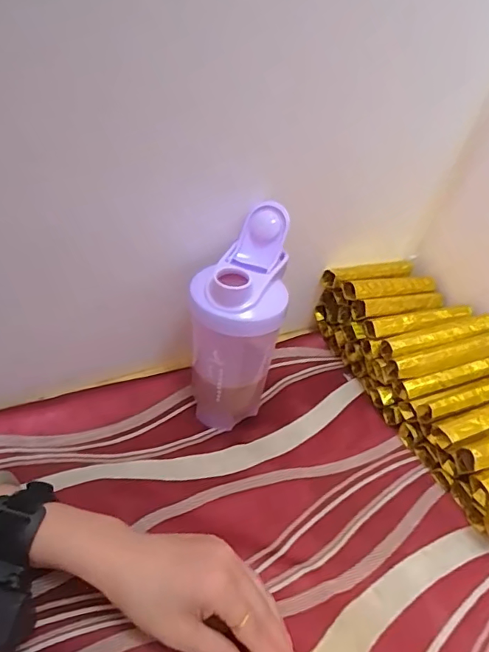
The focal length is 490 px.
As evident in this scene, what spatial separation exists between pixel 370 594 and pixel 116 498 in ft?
0.712

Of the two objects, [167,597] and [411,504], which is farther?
[411,504]

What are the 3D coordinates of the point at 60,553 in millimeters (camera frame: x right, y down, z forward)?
(-122, 150, 323)

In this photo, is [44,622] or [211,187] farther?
[211,187]

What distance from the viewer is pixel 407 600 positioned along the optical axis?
0.383m

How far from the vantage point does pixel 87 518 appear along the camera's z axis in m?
0.347

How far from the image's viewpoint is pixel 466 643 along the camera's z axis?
1.194 feet

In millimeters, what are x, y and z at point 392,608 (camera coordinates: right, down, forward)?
(113, 215, 377)

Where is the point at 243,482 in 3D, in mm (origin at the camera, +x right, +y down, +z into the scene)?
(-1, 143, 447)

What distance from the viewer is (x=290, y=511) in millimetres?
431

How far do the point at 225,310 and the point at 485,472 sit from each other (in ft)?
0.895

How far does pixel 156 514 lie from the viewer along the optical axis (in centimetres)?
40.9

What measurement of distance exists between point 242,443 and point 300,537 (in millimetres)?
103

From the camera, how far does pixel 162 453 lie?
460mm

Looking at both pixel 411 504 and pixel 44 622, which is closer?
pixel 44 622

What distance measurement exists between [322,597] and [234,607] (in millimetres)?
100

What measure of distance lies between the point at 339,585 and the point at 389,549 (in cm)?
5.8

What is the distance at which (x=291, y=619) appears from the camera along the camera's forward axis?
0.364 metres

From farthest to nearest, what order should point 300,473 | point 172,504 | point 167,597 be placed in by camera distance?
point 300,473
point 172,504
point 167,597

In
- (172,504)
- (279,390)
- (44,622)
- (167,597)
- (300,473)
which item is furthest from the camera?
(279,390)

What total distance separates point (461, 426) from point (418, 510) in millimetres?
86

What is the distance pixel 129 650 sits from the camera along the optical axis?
33.4 centimetres

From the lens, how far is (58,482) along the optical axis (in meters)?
0.422
